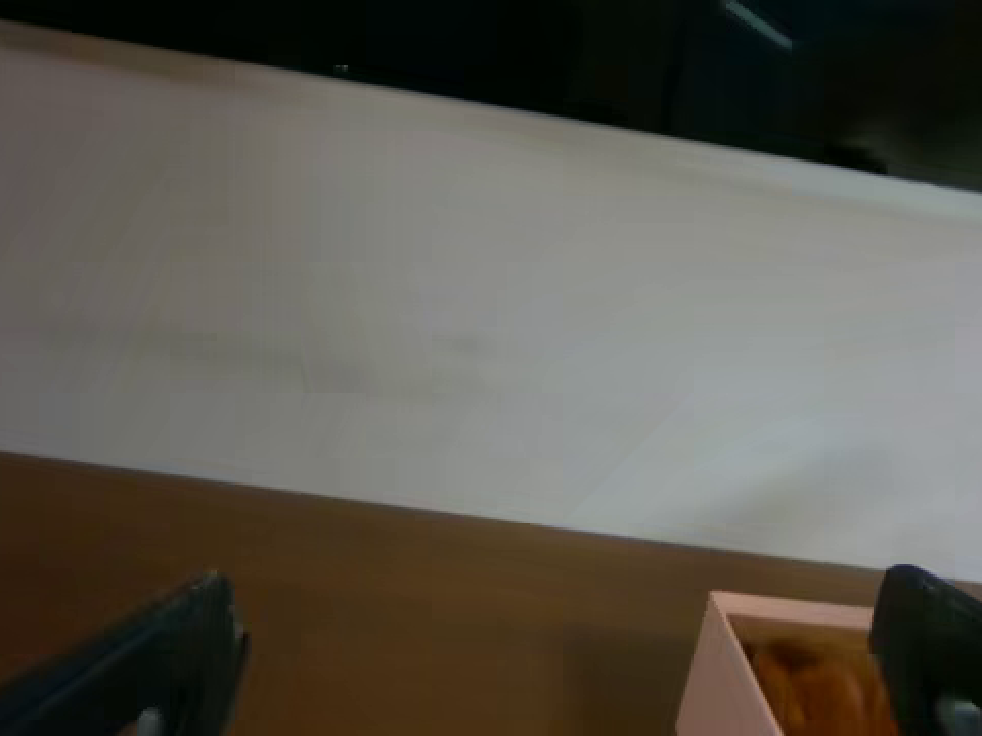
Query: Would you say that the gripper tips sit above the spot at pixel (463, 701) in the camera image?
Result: yes
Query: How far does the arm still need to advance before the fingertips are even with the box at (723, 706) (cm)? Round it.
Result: 17
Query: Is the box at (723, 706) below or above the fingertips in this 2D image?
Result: below
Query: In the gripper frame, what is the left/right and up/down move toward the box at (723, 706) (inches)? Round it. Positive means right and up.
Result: [+3, -10]
